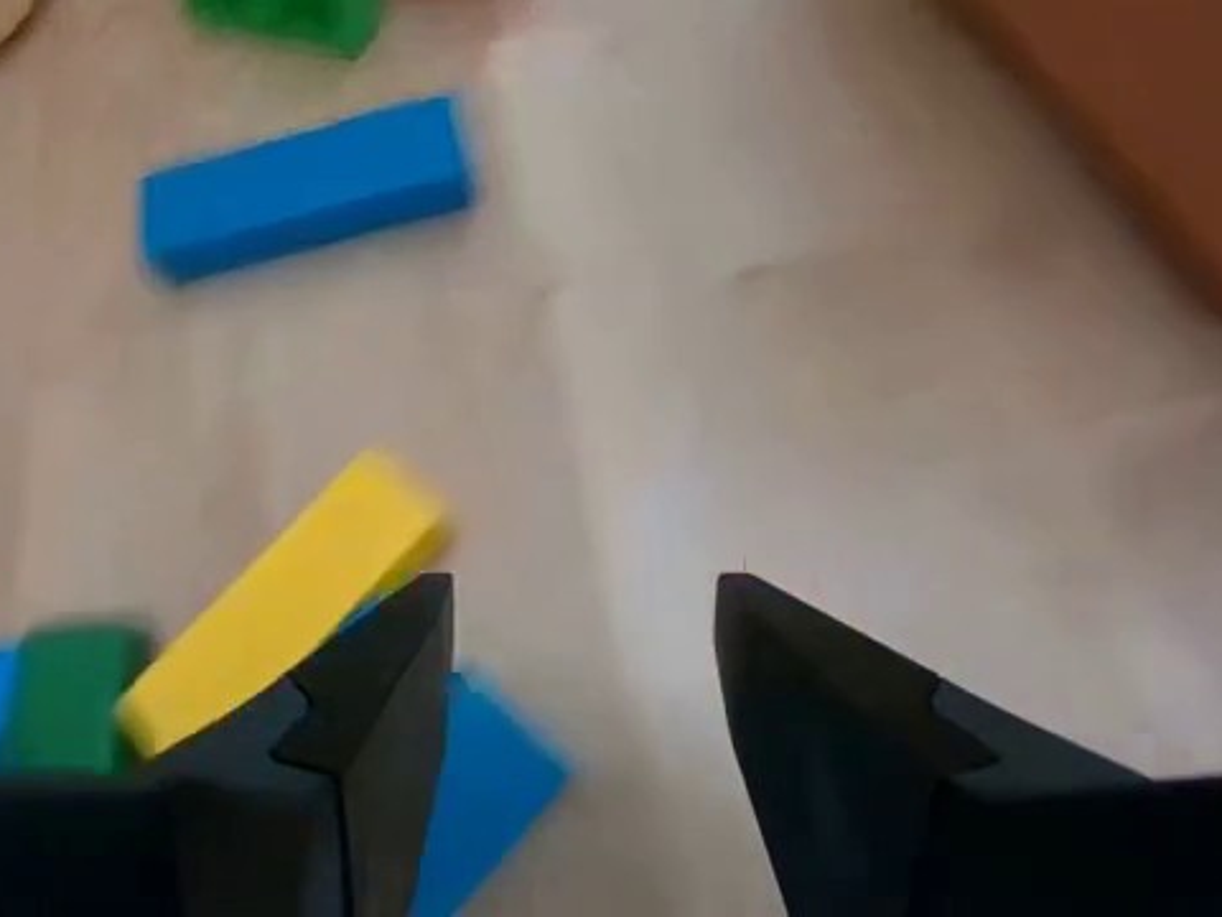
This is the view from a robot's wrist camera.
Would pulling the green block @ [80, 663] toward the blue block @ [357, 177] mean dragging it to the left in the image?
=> No.
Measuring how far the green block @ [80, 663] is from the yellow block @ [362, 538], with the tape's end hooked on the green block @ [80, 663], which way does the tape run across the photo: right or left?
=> Right.
